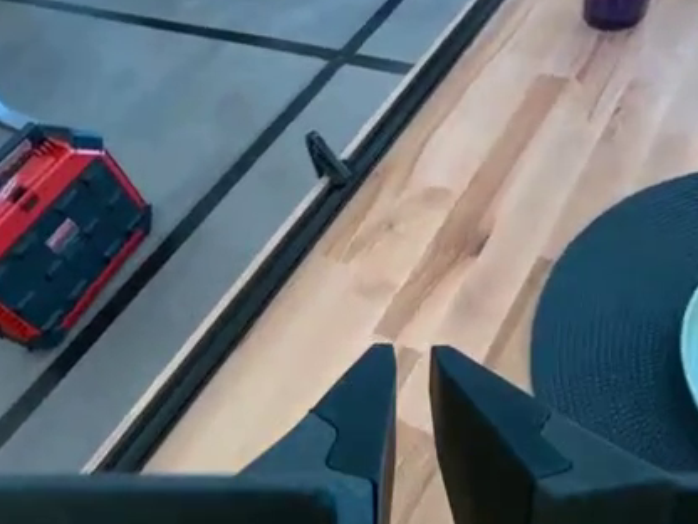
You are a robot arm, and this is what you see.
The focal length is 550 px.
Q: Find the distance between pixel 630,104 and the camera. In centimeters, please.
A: 53.9 cm.
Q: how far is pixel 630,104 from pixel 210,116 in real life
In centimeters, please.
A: 184.6 cm.
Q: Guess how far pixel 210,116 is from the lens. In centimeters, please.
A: 214.5 cm.
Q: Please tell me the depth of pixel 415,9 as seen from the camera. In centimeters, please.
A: 233.4 cm.
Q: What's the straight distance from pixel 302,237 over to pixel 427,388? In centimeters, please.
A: 19.1 cm.
